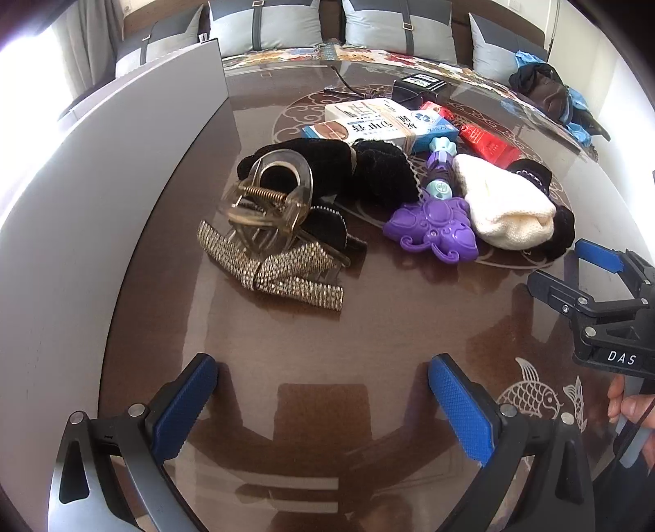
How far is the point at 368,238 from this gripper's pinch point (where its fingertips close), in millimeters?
70

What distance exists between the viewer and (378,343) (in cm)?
11.9

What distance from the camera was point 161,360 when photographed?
113mm

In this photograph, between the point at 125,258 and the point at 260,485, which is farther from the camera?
the point at 125,258

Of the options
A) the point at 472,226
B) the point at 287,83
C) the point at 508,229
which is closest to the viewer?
the point at 508,229

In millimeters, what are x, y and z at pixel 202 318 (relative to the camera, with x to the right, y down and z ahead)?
(-65, 19, 125)

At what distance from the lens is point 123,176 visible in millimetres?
112

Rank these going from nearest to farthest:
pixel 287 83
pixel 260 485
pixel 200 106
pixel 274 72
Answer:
pixel 260 485, pixel 200 106, pixel 287 83, pixel 274 72

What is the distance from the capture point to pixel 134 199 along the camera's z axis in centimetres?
12.9

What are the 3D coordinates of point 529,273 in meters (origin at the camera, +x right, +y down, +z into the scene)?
(0.148, -0.007, 0.135)

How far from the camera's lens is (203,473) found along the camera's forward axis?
8.6cm

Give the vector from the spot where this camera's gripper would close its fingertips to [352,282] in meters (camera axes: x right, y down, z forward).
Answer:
(0.016, -0.035, 0.003)

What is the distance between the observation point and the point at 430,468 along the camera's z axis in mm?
87

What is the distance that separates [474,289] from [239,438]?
5.90 inches

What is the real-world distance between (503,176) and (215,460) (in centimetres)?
22.6

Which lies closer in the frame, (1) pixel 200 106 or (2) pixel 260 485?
(2) pixel 260 485

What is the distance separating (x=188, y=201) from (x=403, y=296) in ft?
0.55

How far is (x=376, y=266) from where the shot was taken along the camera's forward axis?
139 mm

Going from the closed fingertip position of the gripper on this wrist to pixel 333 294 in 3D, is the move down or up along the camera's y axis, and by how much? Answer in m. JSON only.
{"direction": "up", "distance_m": 0.029}

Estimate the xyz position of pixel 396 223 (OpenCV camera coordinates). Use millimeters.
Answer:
(39, -32, 127)

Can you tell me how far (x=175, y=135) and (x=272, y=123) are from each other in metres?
0.10

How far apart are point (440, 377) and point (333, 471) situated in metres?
0.06

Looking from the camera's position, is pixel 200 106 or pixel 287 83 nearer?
pixel 200 106

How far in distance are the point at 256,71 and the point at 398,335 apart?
1.739 feet

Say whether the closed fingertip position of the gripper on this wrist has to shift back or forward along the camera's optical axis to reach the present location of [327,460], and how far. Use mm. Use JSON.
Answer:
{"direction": "back", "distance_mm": 38}

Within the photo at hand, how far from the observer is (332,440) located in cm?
9.7

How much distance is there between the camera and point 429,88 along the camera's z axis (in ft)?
0.71
